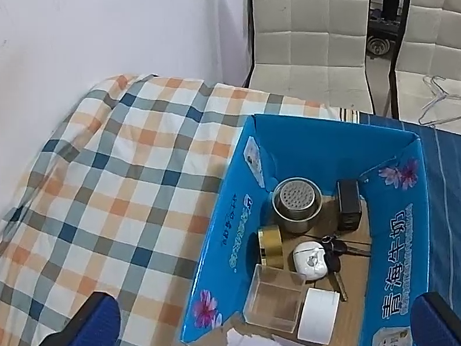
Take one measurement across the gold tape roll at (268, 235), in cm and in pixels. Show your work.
True span ~ 5.5 cm
Edge pixels: (268, 225), (273, 268)
Apparent span = sqrt((273 - 268)**2 + (268 - 225)**2) = 43 px
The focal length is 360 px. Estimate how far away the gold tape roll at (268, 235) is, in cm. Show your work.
Distance from the camera = focal length * true span / apparent span = 360 * 5.5 / 43 = 46.0 cm
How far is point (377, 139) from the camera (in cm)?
48.0
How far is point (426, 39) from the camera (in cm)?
103.9
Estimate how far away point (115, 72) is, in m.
0.72
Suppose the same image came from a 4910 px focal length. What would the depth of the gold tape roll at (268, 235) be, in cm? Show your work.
Distance from the camera = focal length * true span / apparent span = 4910 * 5.5 / 43 = 628.0 cm
